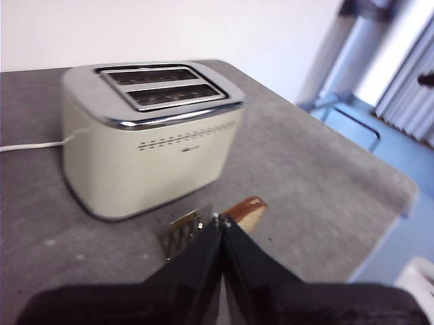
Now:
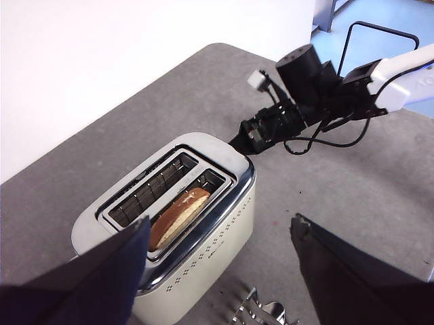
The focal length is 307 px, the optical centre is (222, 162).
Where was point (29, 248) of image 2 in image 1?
out of view
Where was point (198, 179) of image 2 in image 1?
[192, 88]
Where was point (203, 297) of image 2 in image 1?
[153, 212]
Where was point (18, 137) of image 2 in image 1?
[21, 36]
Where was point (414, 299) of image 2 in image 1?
on the gripper
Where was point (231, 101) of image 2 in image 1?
hidden
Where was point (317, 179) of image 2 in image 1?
[283, 167]
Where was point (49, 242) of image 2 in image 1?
[10, 125]
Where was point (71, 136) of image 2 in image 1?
[66, 65]
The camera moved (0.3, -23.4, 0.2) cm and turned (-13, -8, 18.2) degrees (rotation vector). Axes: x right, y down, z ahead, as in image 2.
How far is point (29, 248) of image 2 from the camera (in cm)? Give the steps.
In image 1: out of view, so can't triangulate
Estimated depth ≈ 57.4 cm
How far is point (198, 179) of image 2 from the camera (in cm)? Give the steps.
In image 1: (192, 88)
Lens distortion: small
Corrected for the turn = (192, 88) rotated by (13, 8, -18.2) degrees = (199, 18)
Shift in y = 18 - 179 = -161 px
Pixels from centre = 18 - 162 = -144 px
Depth = (focal length · move down - pixels from centre · move ahead) / shift = (307 · (-23.4) - (-144) · 0.2) / (-161) = (-7183.8 - (-28.8)) / (-161) = -7155 / (-161) = 44.4 cm
